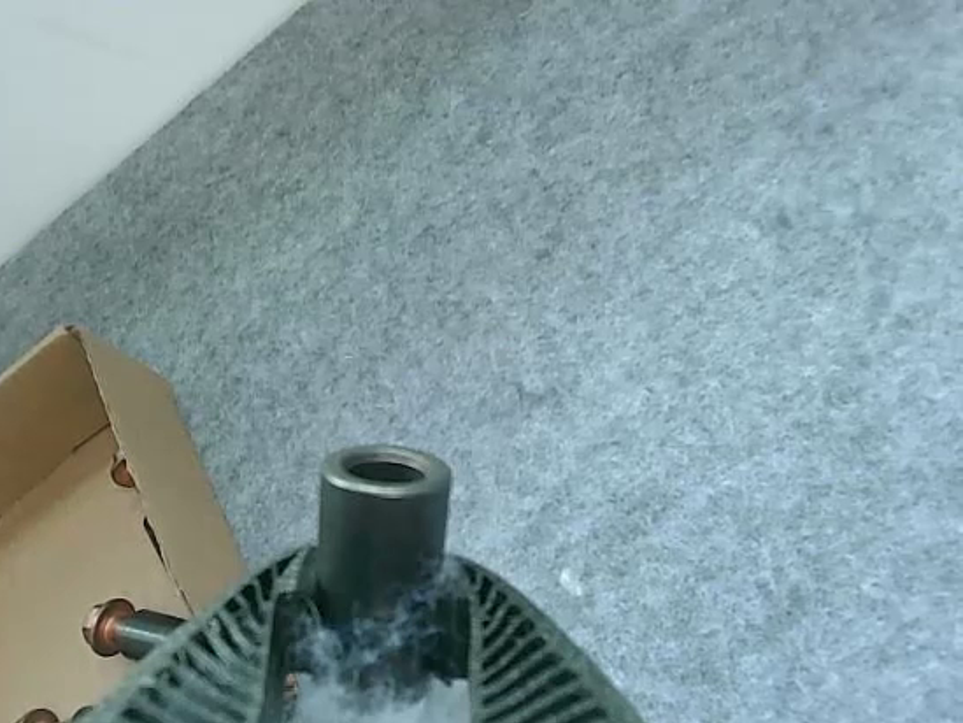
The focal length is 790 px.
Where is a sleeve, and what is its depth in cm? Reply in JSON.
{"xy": [386, 509], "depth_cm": 10.7}
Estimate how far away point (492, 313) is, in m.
0.279
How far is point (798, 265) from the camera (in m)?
0.240
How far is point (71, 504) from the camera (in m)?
0.330
